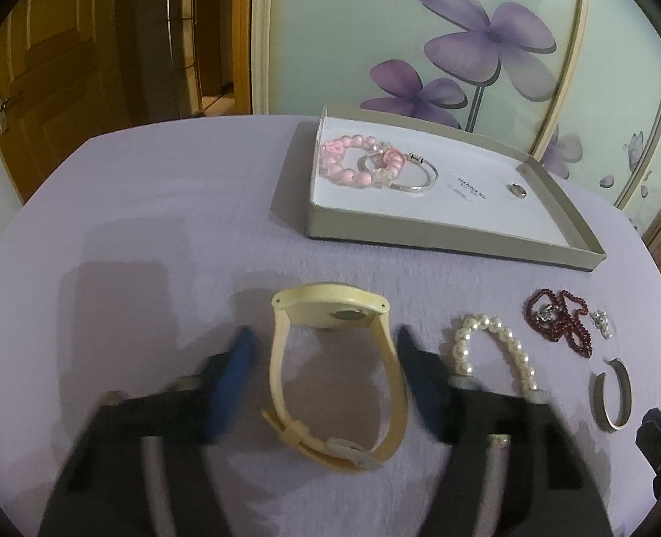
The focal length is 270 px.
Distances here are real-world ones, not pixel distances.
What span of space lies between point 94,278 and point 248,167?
157mm

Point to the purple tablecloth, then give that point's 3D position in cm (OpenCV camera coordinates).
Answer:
[151, 241], at (-12.3, -1.8, 15.6)

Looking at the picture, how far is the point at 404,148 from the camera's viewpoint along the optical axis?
0.857 feet

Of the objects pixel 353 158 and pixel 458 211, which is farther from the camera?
pixel 353 158

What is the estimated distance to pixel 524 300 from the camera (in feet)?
0.51

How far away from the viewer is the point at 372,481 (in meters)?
0.09

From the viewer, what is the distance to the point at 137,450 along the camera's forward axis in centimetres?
4.6

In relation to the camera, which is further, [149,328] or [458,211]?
[458,211]

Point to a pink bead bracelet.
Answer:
(349, 165)

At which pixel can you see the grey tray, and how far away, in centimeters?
(437, 237), 16.2 centimeters

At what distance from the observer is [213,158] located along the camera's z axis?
0.737 feet

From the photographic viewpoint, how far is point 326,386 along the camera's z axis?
11.5 centimetres

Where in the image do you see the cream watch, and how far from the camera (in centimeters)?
[334,380], 11.7 centimeters

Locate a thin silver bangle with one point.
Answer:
(415, 178)

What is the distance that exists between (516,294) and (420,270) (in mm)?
77

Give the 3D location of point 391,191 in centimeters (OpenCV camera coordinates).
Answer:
(5.0, -6.2, 20.9)

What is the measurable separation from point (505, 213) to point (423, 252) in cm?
12.5

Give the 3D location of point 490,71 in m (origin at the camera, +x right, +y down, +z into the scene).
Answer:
(0.409, -0.494, 0.452)

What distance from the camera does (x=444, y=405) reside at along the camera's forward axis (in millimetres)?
68

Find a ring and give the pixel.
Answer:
(519, 191)

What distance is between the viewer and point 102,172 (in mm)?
209

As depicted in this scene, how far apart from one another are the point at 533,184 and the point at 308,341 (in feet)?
1.14
